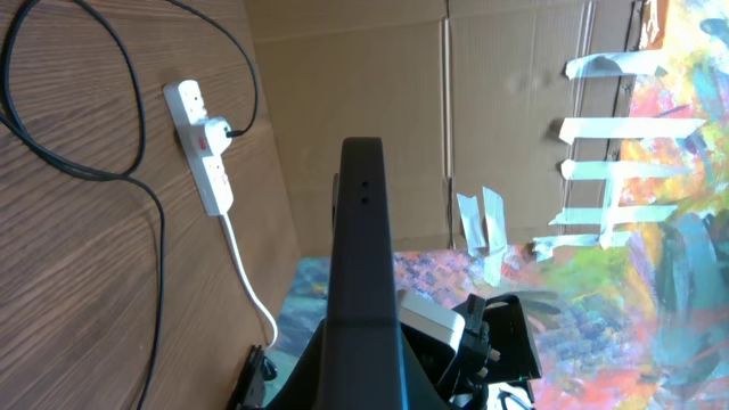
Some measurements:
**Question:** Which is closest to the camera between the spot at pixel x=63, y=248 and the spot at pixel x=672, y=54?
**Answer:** The spot at pixel x=63, y=248

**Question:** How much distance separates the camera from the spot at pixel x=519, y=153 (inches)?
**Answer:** 37.5 inches

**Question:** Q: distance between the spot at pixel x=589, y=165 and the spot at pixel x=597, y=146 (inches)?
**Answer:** 2.1 inches

